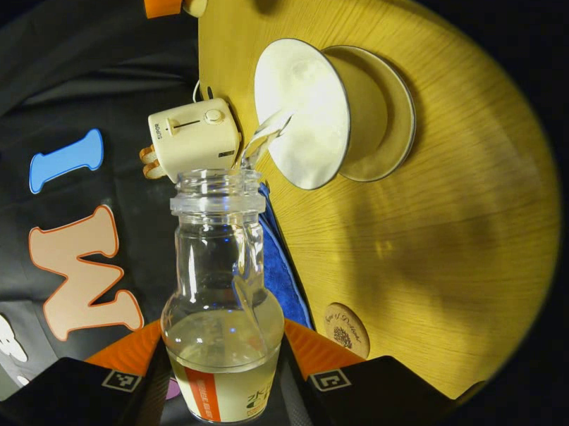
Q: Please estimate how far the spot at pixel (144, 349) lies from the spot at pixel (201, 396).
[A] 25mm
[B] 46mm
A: [B] 46mm
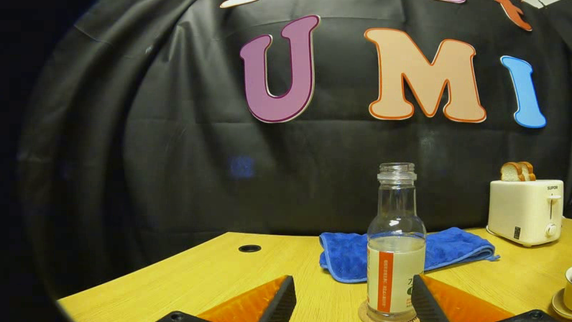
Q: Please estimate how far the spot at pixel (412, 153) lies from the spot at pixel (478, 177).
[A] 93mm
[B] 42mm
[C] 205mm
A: [C] 205mm
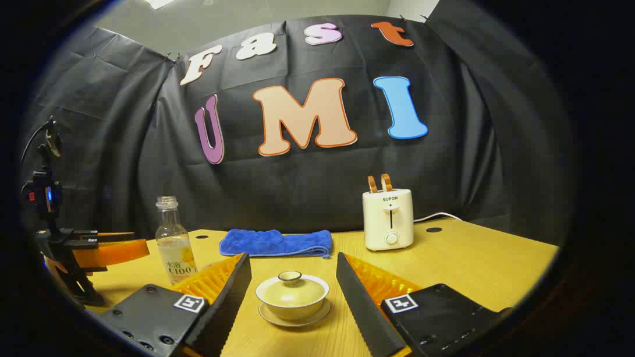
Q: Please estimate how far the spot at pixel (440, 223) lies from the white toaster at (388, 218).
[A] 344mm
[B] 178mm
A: [A] 344mm
